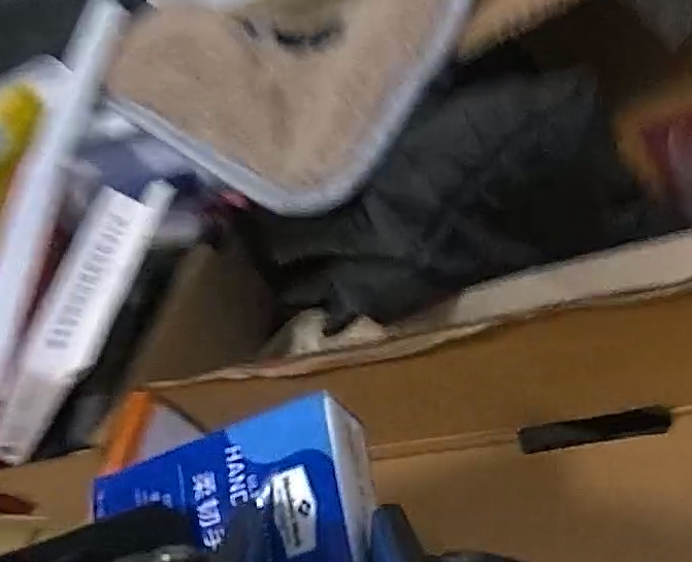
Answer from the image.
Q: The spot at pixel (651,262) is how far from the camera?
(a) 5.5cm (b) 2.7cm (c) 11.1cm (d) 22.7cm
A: d
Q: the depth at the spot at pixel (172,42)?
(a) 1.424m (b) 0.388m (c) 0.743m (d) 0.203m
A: b
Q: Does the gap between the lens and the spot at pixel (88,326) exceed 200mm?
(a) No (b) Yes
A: b
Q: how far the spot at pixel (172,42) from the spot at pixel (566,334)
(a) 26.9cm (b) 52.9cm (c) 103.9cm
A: a
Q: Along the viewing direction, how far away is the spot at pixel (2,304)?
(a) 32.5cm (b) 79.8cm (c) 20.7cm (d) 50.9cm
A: a
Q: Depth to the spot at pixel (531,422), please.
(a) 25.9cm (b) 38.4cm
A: a
